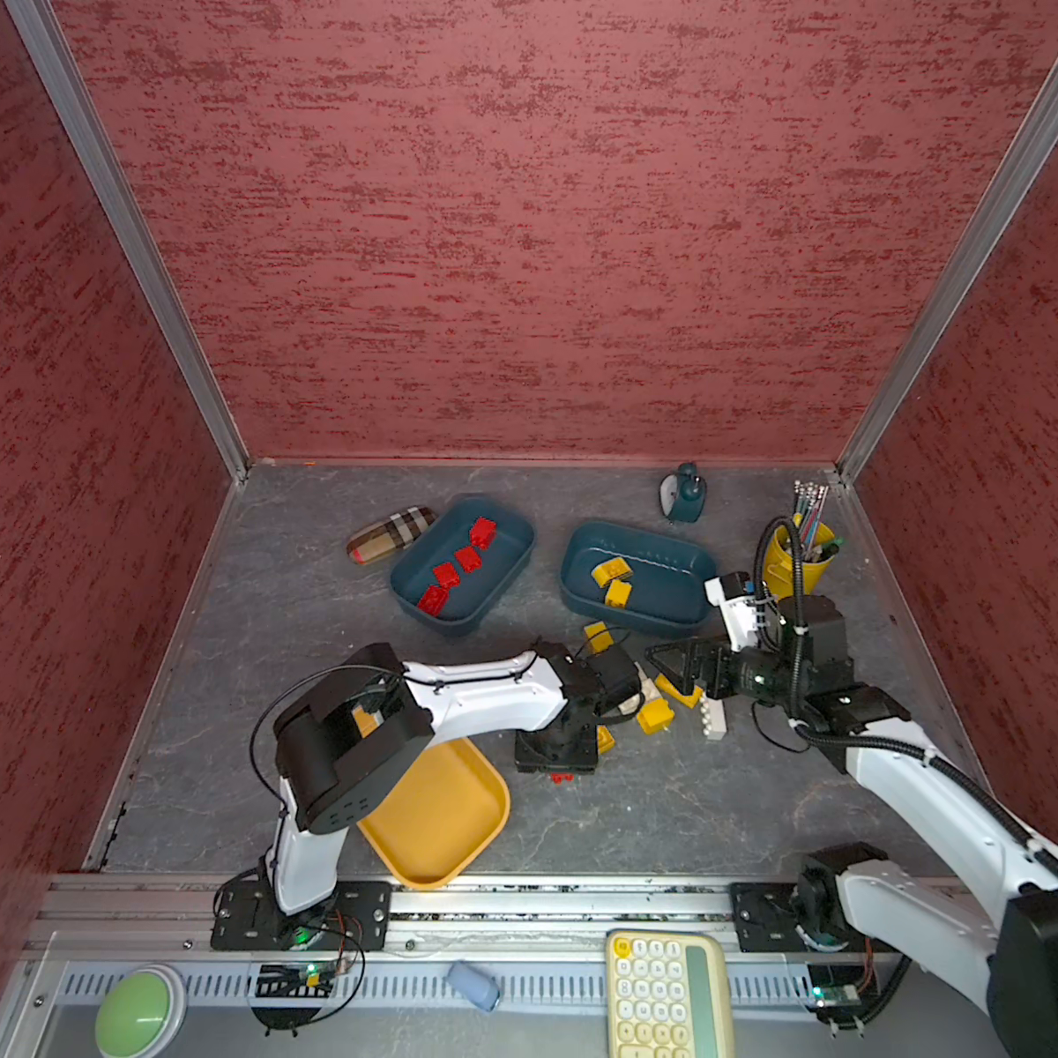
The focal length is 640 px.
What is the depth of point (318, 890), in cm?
62.7
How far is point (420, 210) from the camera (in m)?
0.897
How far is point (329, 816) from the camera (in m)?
0.488
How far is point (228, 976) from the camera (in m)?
0.714
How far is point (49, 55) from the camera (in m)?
0.748
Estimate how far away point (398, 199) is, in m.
0.887
